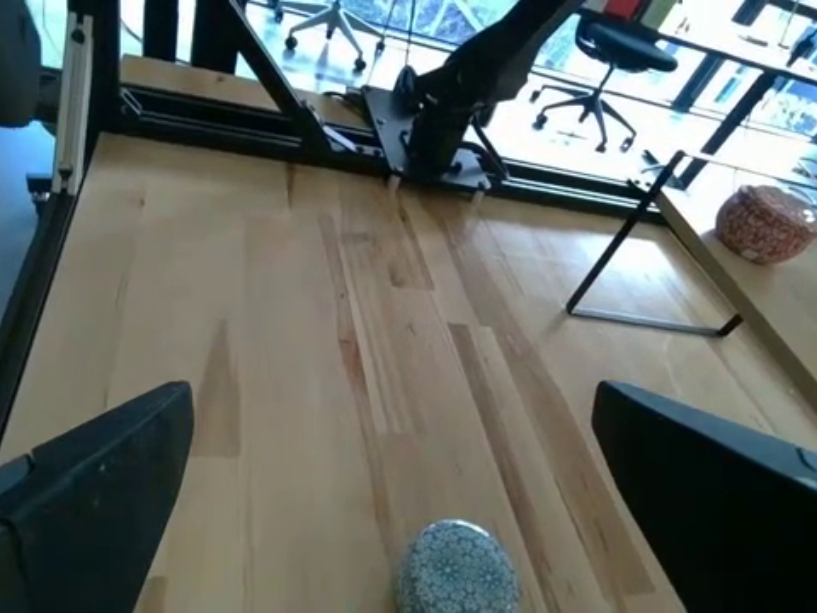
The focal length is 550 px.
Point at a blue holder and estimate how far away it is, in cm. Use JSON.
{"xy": [460, 567], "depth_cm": 29.1}
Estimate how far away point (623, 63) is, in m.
2.524
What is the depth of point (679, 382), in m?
0.524
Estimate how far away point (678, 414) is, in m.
0.087
